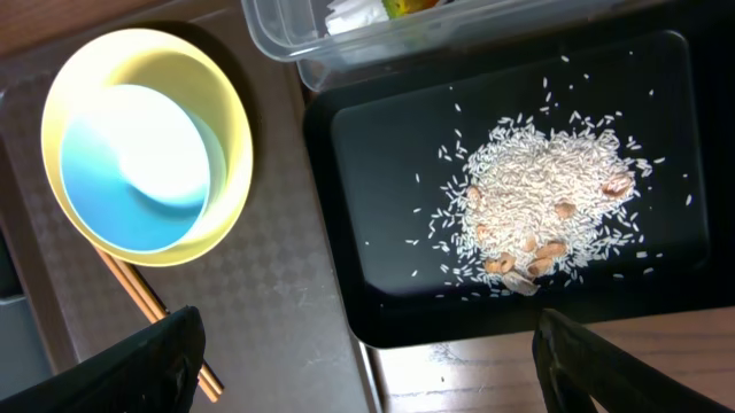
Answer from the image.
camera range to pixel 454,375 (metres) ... 0.306
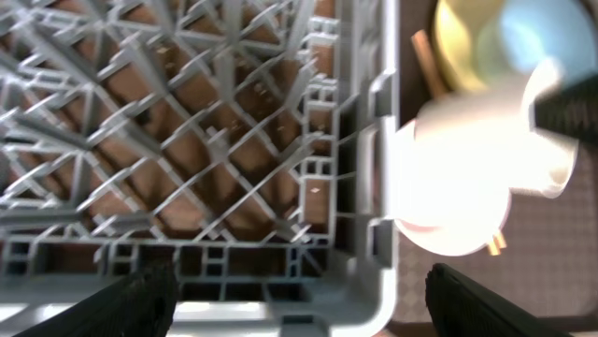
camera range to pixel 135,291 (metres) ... 0.076
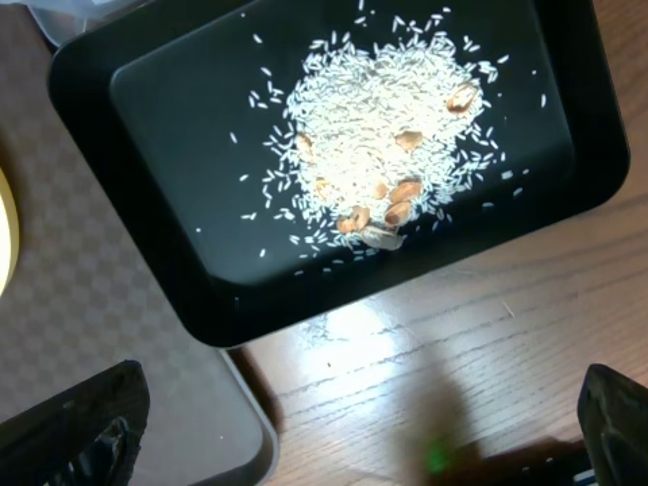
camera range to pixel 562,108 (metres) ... 0.249
